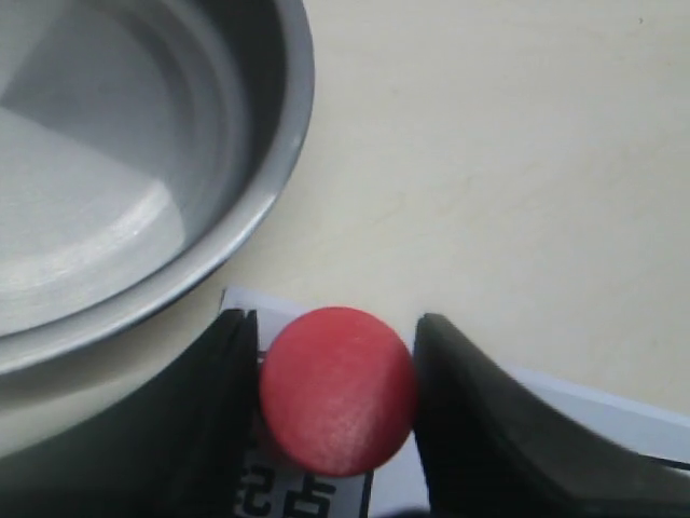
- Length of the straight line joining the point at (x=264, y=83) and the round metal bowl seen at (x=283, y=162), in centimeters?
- about 4.2 centimeters
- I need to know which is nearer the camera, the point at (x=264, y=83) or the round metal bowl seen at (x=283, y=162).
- the round metal bowl seen at (x=283, y=162)
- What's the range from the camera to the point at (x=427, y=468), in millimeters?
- about 105 millimeters
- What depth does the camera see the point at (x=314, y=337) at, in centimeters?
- about 11.0 centimeters
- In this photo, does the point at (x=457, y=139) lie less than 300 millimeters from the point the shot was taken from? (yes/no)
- yes
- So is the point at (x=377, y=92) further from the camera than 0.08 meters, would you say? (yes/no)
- yes
